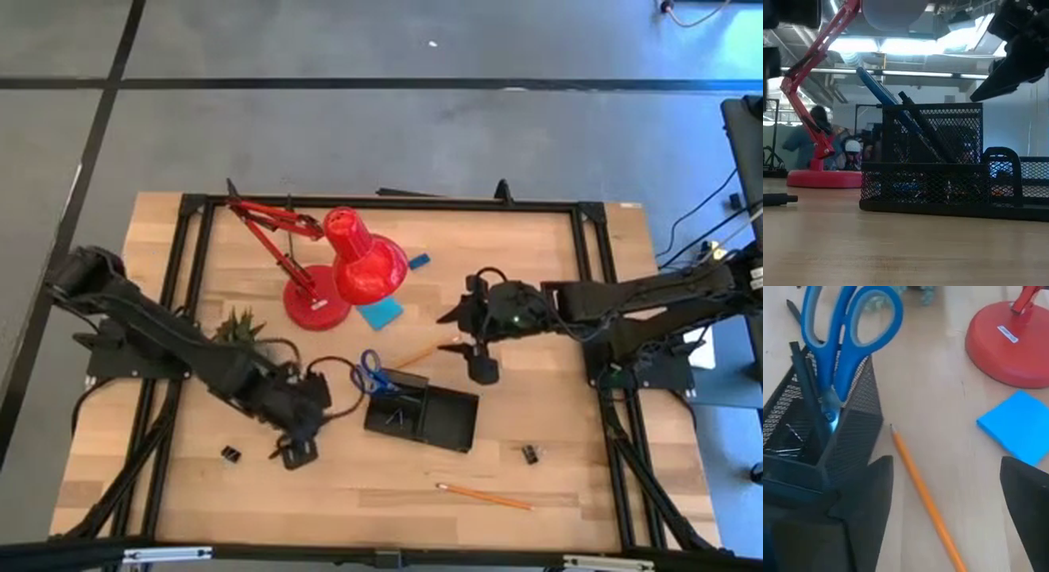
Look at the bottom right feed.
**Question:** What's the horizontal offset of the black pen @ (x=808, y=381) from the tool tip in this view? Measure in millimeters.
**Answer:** Something like 99 mm to the left.

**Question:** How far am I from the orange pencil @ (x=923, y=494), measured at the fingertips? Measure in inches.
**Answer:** roughly 5.7 in

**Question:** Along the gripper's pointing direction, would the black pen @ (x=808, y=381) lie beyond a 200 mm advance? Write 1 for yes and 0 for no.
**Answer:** 0

